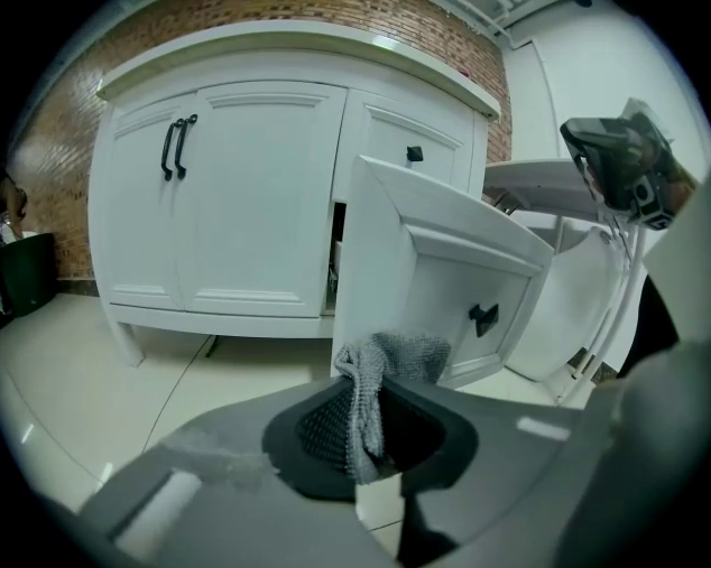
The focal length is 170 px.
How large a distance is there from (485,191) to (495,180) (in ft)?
0.51

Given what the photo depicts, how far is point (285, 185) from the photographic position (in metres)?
0.25

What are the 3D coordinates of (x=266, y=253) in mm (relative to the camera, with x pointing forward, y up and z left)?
(281, 54, 159)

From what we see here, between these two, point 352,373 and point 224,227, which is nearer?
point 352,373

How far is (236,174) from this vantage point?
0.22 meters

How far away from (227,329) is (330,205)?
12.71 inches

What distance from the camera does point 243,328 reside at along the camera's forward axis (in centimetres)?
30.6

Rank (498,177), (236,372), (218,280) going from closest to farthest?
1. (218,280)
2. (236,372)
3. (498,177)

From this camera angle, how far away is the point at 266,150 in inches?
8.74

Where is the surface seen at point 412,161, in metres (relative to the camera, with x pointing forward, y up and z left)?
(0.269, 0.230, -0.105)

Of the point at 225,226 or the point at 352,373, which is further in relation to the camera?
the point at 225,226

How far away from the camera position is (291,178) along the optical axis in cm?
24.8

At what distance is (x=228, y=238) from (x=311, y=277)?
0.551ft

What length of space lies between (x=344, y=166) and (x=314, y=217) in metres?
0.10

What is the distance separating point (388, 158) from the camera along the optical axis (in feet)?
0.88

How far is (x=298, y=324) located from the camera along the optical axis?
0.33 metres

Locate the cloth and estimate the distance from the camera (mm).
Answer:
(377, 368), 100 mm

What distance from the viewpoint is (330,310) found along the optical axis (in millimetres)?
344
